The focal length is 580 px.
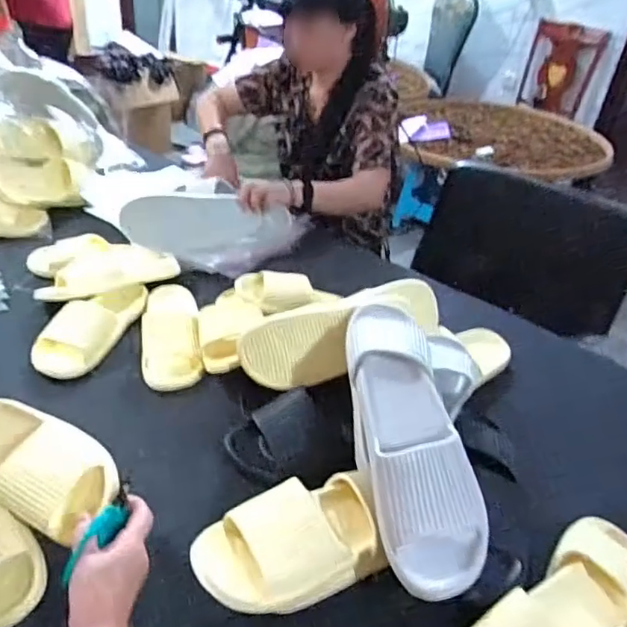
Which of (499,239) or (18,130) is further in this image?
(499,239)

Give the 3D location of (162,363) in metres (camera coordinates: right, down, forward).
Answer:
(-0.233, 0.078, 0.893)

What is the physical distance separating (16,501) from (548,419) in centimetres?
97.0

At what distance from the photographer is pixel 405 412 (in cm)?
68.0

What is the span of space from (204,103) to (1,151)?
562 mm

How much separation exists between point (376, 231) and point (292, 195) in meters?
0.42

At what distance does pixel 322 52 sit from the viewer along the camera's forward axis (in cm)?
136.3

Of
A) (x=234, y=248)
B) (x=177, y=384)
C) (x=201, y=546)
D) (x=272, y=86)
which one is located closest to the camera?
(x=201, y=546)

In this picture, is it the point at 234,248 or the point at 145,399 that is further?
the point at 234,248

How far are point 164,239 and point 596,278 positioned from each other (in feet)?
2.94

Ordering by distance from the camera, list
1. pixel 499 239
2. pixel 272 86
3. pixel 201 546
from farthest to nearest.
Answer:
1. pixel 272 86
2. pixel 499 239
3. pixel 201 546

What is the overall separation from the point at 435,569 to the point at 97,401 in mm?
567

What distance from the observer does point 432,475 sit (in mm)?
616

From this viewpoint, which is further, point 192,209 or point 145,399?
point 192,209

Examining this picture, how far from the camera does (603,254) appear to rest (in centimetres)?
118.9

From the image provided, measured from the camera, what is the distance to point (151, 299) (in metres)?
1.00

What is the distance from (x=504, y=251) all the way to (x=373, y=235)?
0.40 meters

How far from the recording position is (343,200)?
4.527 ft

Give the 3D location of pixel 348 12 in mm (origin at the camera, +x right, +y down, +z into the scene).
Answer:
(78, -679, 1307)

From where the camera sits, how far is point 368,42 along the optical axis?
135.0 centimetres

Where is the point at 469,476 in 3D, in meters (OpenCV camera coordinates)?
(0.171, 0.179, 0.635)

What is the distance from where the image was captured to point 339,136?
1.42 meters

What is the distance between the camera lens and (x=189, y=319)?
3.036 ft
